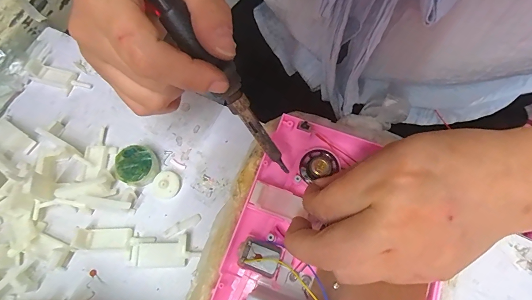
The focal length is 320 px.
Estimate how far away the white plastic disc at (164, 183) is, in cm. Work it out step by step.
Edges: (151, 184), (181, 184)
Physical span ~ 2.5 cm
Span in the image = 181 - 151 = 30 px
Distance from the camera = focal length * physical span / span in the image = 320 * 2.5 / 30 = 26.7 cm
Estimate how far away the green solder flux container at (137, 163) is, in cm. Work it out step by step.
Edges: (114, 166), (160, 166)
Physical span ~ 3.9 cm
Span in the image = 160 - 114 = 46 px
Distance from the camera = focal length * physical span / span in the image = 320 * 3.9 / 46 = 27.1 cm
